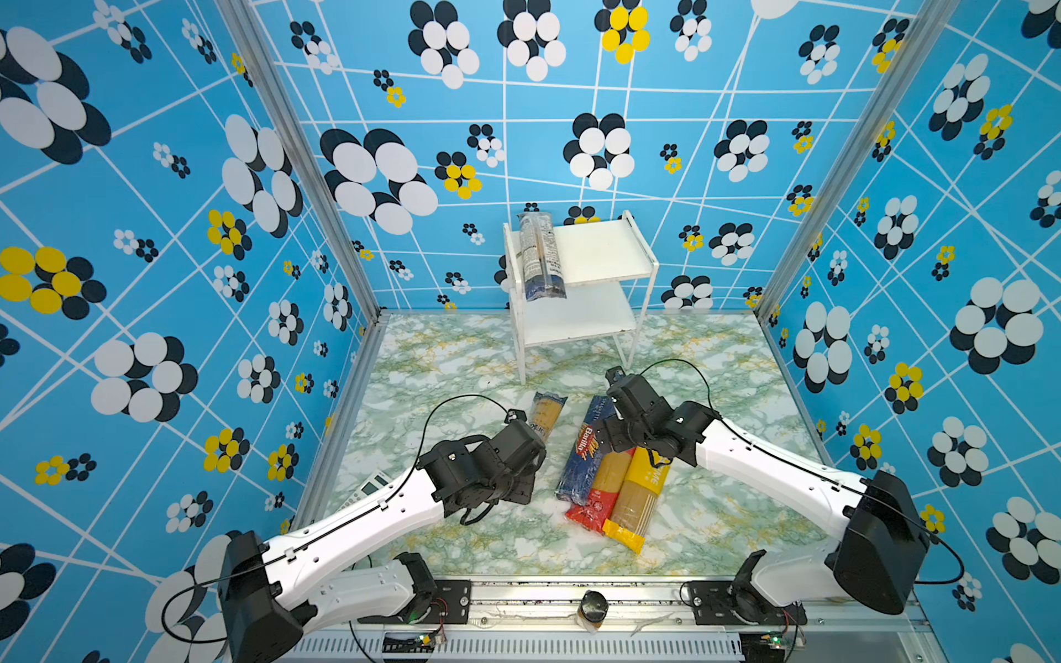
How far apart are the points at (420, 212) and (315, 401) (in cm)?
56.4
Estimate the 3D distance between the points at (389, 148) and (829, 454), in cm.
124.6
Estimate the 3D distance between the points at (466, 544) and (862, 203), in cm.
110.5
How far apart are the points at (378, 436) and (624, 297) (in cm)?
69.3
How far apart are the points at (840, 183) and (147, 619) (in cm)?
147.9
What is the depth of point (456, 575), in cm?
79.0
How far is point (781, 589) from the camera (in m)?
0.594
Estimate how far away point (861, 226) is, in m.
0.884
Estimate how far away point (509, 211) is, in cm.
101.9
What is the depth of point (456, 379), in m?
1.076
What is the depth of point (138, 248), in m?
0.550
